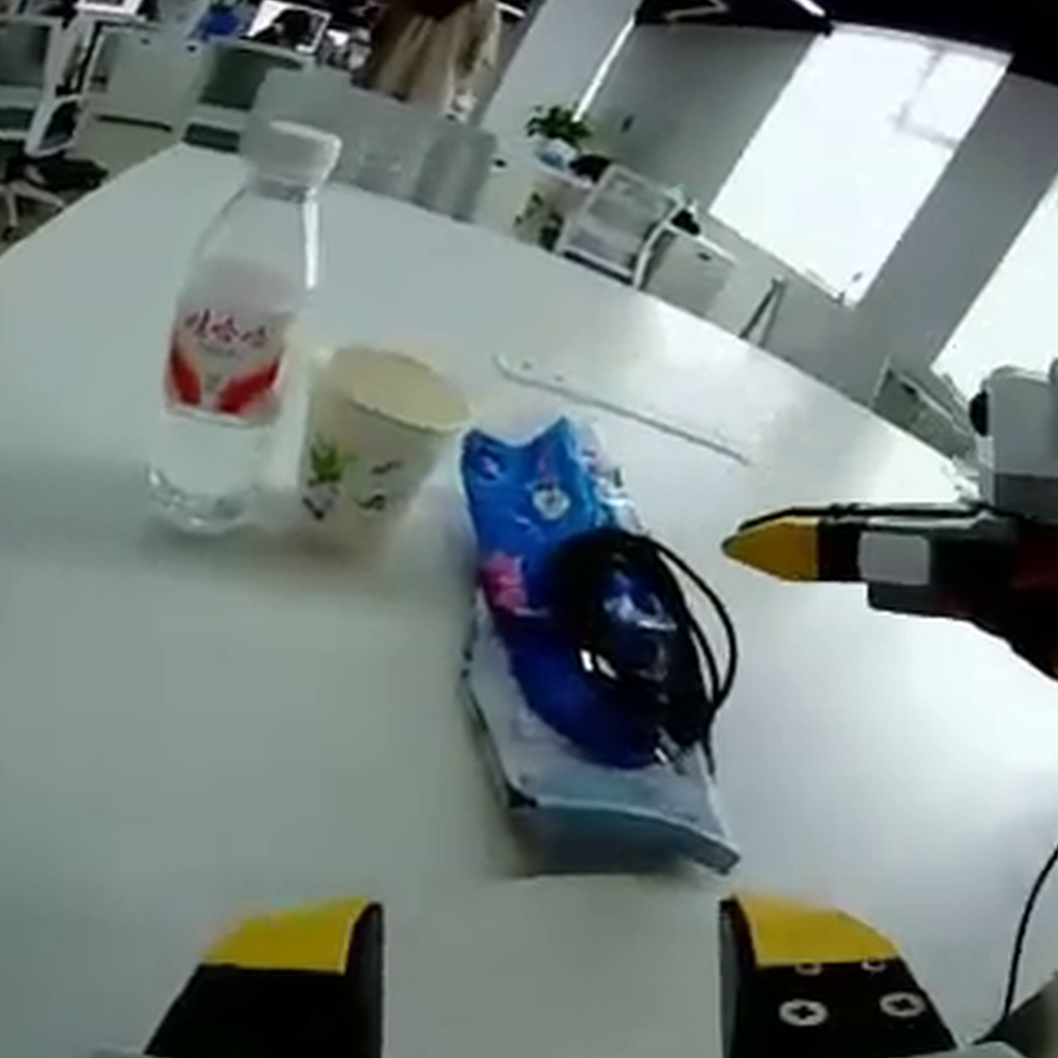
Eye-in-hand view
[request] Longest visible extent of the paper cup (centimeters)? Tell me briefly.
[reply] Looks like 9.1 centimetres.
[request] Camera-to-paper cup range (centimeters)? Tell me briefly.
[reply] That's 28.9 centimetres.
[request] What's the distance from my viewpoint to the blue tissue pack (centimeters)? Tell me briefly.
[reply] About 23.7 centimetres from the camera.
